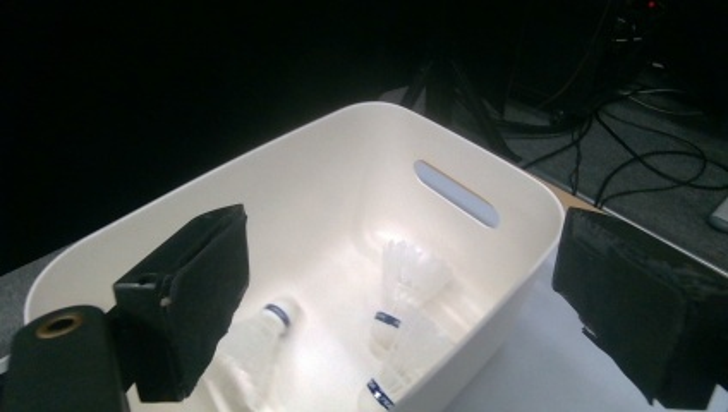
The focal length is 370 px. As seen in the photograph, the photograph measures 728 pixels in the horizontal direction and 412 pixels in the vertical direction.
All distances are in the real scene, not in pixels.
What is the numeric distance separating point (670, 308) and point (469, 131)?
1.506m

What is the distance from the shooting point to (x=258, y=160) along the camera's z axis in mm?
264

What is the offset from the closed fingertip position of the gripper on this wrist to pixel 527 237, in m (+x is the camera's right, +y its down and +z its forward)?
(0.096, 0.014, 0.126)

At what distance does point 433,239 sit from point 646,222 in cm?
112.0

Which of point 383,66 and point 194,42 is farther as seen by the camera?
point 383,66

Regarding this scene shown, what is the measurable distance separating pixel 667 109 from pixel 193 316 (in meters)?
1.925

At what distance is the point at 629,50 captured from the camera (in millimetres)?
1398

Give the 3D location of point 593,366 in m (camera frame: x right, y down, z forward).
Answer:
(0.175, 0.123, 0.283)

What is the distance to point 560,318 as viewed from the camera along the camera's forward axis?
0.311 meters

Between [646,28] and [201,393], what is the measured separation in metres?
1.773

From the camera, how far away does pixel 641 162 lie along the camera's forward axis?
1297 mm

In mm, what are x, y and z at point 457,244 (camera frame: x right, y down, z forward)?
(78, 32, 308)

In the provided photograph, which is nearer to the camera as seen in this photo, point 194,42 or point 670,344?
point 670,344

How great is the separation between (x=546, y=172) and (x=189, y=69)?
1.195 m

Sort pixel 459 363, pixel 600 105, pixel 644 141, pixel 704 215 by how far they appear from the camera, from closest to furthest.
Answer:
1. pixel 459 363
2. pixel 704 215
3. pixel 644 141
4. pixel 600 105

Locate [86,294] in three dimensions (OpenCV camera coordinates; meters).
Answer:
(-0.167, 0.054, 0.224)

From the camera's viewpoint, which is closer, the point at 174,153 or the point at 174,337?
the point at 174,337

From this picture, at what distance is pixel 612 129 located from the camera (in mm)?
1427

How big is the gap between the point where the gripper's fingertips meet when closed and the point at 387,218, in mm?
247

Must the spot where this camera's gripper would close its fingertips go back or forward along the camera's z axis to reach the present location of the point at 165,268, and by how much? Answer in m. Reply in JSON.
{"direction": "back", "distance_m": 0.049}

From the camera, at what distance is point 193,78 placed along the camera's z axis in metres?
1.048

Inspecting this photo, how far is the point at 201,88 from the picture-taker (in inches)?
42.34

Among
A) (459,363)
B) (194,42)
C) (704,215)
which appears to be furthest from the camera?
(704,215)

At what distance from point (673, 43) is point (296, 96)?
1.509m

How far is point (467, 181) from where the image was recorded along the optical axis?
10.45 inches

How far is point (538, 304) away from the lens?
1.054ft

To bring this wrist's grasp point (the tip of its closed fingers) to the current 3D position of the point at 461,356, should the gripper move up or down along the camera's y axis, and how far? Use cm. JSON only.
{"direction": "down", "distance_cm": 6.3}
